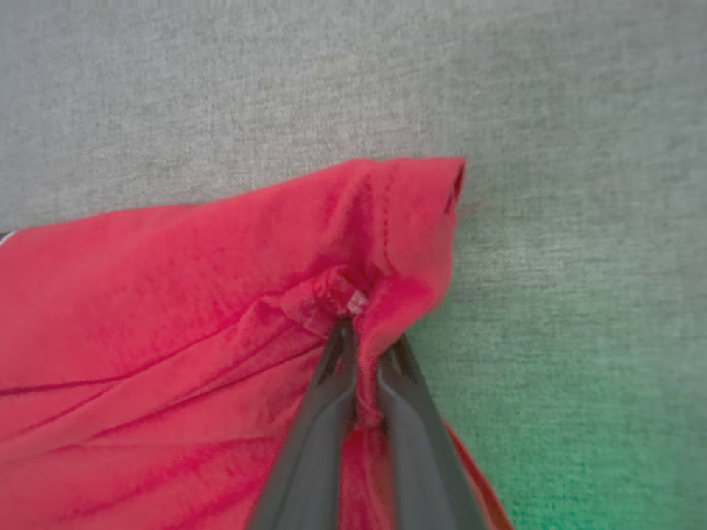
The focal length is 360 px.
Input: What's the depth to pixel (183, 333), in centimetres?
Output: ~10.7 centimetres.
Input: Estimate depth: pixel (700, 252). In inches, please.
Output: ~3.0 inches.
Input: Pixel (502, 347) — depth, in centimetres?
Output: ~8.7 centimetres.
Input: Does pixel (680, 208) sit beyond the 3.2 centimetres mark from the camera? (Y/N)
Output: Y.
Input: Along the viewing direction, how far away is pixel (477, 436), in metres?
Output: ~0.087 metres.
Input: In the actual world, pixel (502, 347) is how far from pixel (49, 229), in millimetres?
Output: ~149 millimetres.
